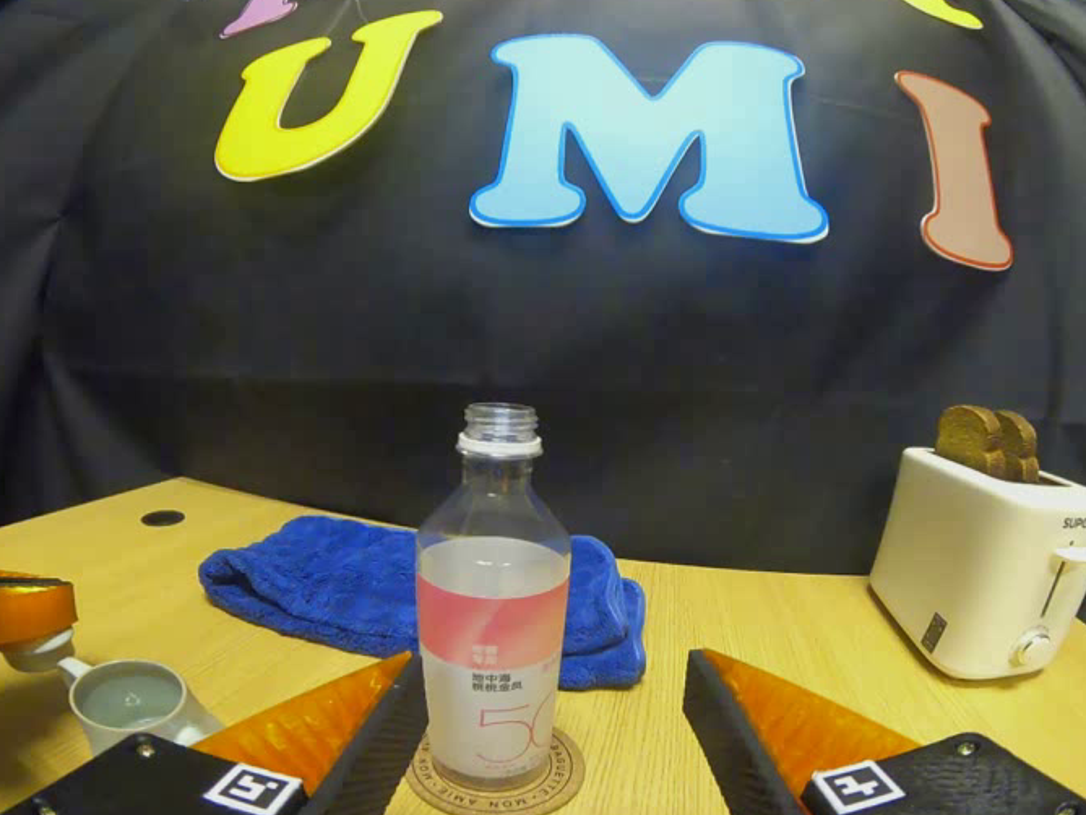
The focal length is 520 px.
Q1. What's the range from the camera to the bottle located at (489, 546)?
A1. About 16.4cm

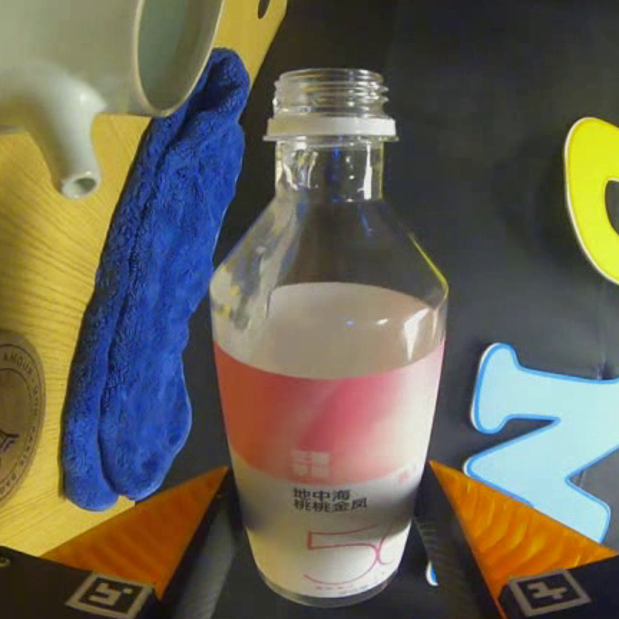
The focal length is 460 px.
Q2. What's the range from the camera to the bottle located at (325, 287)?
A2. About 9.0cm

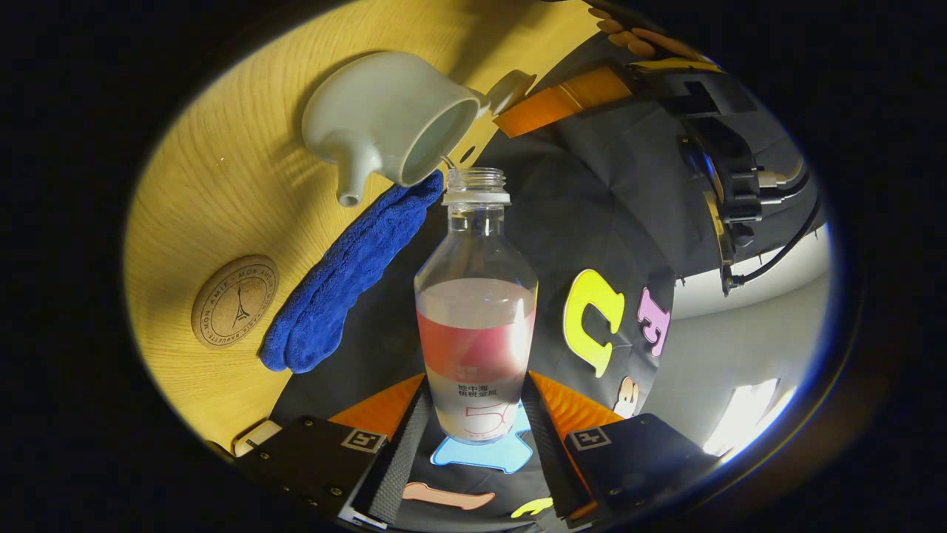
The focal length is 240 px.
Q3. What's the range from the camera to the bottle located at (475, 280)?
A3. About 8.9cm

